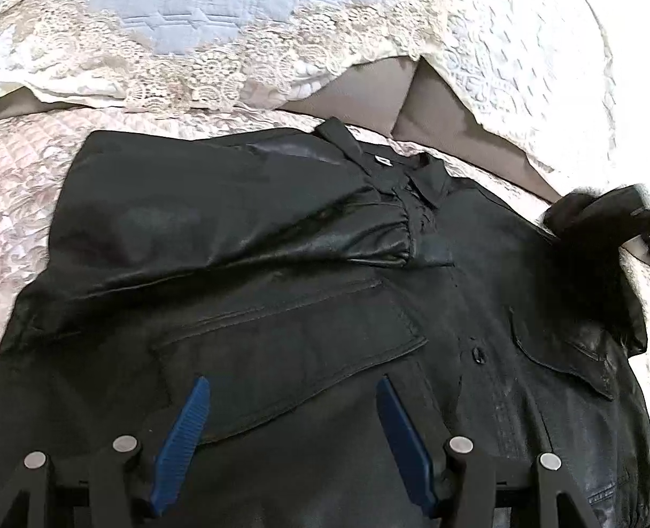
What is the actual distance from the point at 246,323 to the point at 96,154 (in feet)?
0.562

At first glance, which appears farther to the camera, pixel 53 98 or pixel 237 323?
pixel 53 98

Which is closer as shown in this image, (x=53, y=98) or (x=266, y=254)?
(x=266, y=254)

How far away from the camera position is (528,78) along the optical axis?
415 mm

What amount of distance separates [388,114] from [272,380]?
1.510 ft

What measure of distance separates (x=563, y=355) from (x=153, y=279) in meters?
0.345

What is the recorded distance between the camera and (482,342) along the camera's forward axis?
235 millimetres

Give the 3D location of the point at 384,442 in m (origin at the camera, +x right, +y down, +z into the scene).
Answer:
(0.032, 0.089, 0.148)

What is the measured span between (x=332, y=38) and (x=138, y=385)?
42.6 centimetres

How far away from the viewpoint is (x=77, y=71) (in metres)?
0.285

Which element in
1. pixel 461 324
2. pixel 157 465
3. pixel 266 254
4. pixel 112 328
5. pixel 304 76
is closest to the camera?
pixel 157 465

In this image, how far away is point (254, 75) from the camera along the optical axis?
36.0 centimetres

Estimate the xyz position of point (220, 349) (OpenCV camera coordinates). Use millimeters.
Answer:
(-54, 44, 159)

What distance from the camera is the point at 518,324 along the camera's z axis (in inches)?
10.43

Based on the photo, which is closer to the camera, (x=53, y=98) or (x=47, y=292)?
(x=47, y=292)

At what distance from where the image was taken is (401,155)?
1.413ft

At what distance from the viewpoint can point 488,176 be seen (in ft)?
1.694

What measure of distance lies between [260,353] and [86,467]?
0.380 feet

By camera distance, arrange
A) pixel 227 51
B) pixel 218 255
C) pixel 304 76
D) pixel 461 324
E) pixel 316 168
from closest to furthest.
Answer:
pixel 218 255, pixel 461 324, pixel 316 168, pixel 227 51, pixel 304 76

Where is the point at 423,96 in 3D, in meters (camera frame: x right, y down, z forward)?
(0.164, -0.273, 0.471)

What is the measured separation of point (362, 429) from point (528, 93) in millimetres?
577

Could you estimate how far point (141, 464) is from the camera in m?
0.058

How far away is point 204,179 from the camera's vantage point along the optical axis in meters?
0.211
